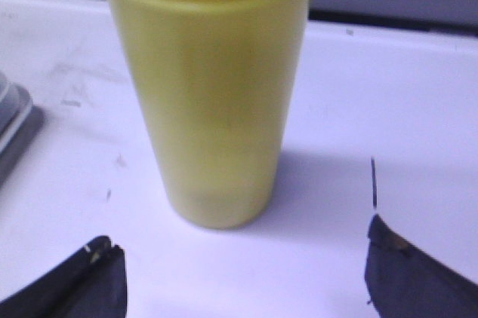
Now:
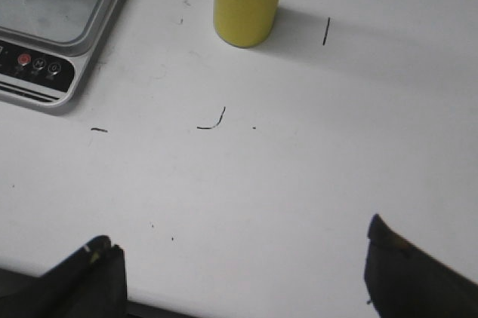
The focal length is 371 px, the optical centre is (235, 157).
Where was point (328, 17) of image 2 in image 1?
[371, 157]
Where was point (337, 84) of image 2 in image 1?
hidden
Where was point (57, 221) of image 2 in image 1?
out of view
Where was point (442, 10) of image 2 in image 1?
out of view
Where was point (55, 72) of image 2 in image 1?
out of view
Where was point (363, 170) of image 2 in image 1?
out of view
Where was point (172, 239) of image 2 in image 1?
out of view
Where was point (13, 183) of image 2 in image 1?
out of view
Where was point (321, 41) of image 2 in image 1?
[369, 200]
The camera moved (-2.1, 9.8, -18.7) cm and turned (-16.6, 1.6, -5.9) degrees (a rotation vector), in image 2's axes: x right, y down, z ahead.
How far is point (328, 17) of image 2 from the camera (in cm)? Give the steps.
Same point in image 1: (371, 157)
Lens distortion: small
Without the rotation = (371, 157) rotated by (16.6, -1.6, 5.9) degrees = (369, 61)
Disparity in y = 61 - 17 = 44 px
Pixels from centre = 61 - 157 = -96 px
Depth = (focal length * move down - pixels from centre * move ahead) / disparity = (371 * 9.8 - (-96) * (-18.7)) / 44 = (3635.8 - 1795.2) / 44 = 1840.6 / 44 = 41.8 cm
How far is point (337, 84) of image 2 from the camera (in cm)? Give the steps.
Same point in image 1: hidden, so can't triangulate
Depth: about 39.5 cm
